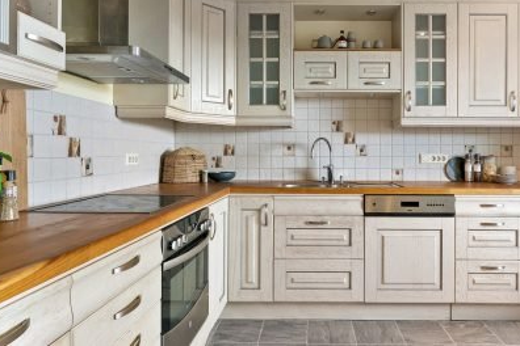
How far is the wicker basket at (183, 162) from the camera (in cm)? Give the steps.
Edges: (160, 165), (207, 165)
Real size ≈ 33.4 cm
Apparent size = 207 - 160 = 47 px
Focal length ≈ 430 px
Distance = focal length * real size / apparent size = 430 * 33.4 / 47 = 305.6 cm
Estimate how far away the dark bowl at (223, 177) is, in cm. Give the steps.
Edges: (207, 176), (235, 176)
Real size ≈ 20.4 cm
Apparent size = 235 - 207 = 28 px
Distance = focal length * real size / apparent size = 430 * 20.4 / 28 = 313.3 cm
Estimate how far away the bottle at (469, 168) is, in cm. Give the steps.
Edges: (469, 150), (469, 182)
Real size ≈ 24.0 cm
Apparent size = 182 - 150 = 32 px
Distance = focal length * real size / apparent size = 430 * 24.0 / 32 = 322.5 cm
